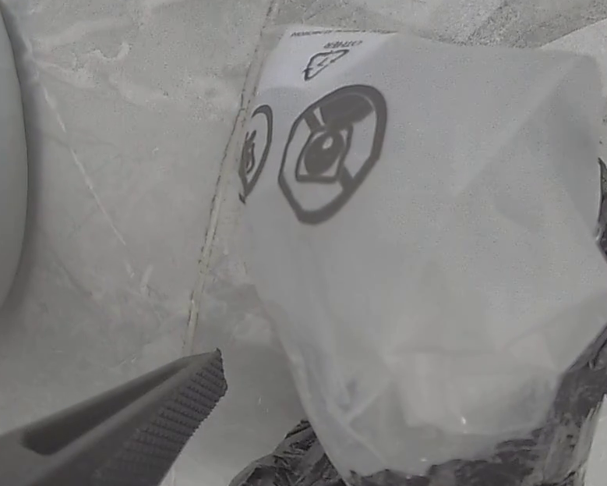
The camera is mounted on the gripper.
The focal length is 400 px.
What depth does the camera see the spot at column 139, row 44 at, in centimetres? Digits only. 14.1
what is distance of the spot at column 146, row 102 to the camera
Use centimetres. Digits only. 14.7
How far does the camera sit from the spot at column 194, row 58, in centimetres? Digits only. 13.8
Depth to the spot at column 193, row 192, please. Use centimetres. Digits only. 15.3
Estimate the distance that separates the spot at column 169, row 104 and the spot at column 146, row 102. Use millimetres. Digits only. 10
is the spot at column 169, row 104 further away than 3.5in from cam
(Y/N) Y.
